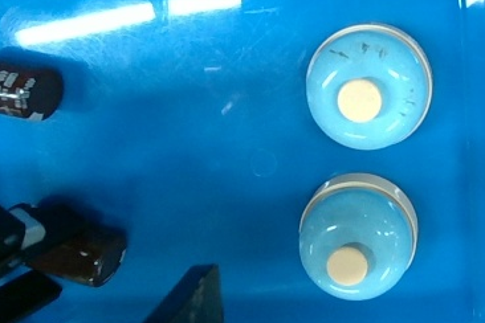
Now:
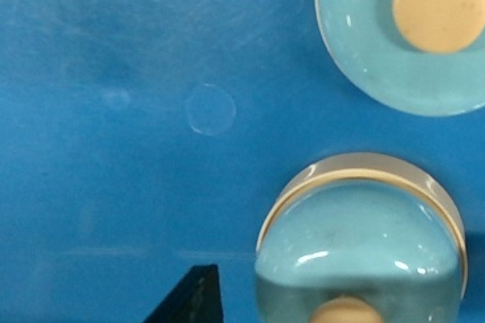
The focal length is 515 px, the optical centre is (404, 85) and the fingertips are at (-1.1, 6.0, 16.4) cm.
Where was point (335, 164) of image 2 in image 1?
[337, 180]
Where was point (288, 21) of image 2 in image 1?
[297, 110]
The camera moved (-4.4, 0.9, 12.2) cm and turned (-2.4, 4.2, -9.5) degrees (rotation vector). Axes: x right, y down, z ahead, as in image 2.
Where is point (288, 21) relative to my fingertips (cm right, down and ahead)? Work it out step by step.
Match in image 1: (297, 110)
Lens distortion: small
Corrected for the turn = (297, 110) rotated by (2.4, -4.2, 9.5) degrees = (256, 67)
Parallax in y = 67 - 21 = 46 px
Pixels from centre = 67 - 85 = -18 px
Depth = (focal length · move down - pixels from centre · move ahead) / parallax = (515 · 0.9 - (-18) · 12.2) / 46 = (463.5 - (-219.6)) / 46 = 683.1 / 46 = 14.8 cm
Right of the camera = (x - centre x) · depth / focal length = (288 - 404) · 14.8 / 515 = -3.3 cm
Down from the camera = (y - centre y) · depth / focal length = (21 - 85) · 14.8 / 515 = -1.8 cm
From the fingertips = (right, down, depth) - fingertips = (-3.3, -1.8, 14.8) - (-1.1, 6.0, 16.4) = (-2.2, -7.8, -1.6) cm
Is that point where the fingertips would close? no
